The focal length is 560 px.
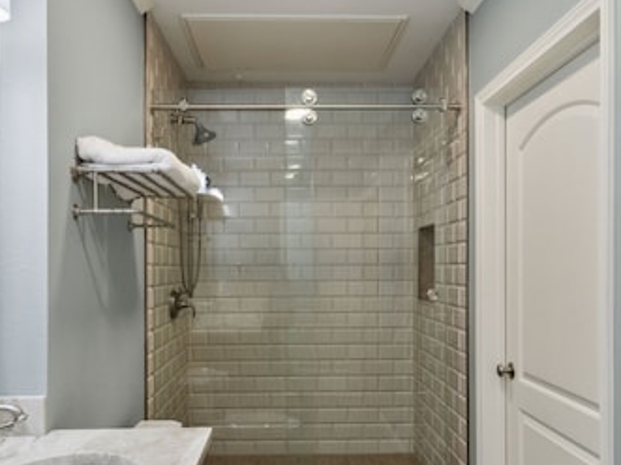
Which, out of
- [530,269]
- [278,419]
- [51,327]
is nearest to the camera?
[51,327]

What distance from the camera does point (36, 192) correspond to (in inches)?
59.5

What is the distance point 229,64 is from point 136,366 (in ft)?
6.01

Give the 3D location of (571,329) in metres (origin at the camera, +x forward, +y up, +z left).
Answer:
(1.82, -0.32, -0.84)

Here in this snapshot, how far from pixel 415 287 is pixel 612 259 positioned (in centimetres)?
187

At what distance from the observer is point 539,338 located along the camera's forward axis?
2037 mm

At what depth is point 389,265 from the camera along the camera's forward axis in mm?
3410

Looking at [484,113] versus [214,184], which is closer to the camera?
[484,113]

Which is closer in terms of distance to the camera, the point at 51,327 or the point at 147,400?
the point at 51,327

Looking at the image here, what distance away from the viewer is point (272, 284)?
10.5 ft

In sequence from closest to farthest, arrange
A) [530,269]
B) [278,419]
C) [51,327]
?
[51,327] → [530,269] → [278,419]

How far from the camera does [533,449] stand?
6.81ft

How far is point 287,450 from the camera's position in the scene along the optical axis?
3.09 m

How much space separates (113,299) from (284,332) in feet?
4.33

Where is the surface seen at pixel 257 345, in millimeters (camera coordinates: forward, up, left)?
(3204, -664, 308)

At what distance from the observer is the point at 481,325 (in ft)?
7.74

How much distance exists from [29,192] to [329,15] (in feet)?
5.65

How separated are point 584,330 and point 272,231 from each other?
1.89 m

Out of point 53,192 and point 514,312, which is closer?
point 53,192

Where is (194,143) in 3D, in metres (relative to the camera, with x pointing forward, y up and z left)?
(3.25, 0.50, 0.67)

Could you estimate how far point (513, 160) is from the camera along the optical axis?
2.31 metres

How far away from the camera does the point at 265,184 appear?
3348mm

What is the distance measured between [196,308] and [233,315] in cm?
22
